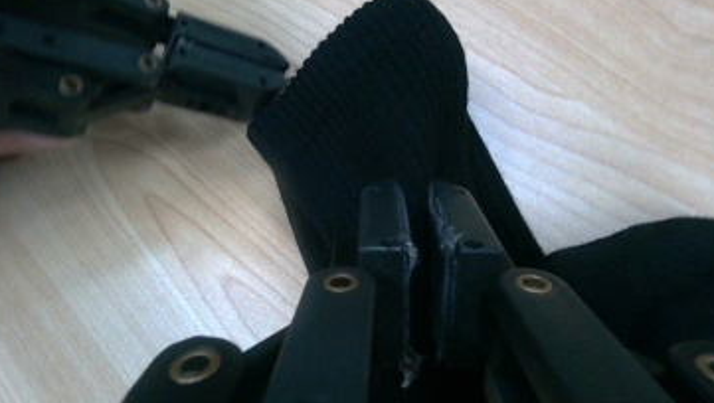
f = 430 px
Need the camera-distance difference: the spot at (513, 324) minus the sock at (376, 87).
-1.7 inches
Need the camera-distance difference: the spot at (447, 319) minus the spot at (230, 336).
-2.7 inches
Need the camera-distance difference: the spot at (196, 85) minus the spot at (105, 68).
0.8 inches
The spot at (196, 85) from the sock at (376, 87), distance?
2.7 inches
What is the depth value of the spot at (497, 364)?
2.7 inches
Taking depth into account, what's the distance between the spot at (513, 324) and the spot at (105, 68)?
4.9 inches
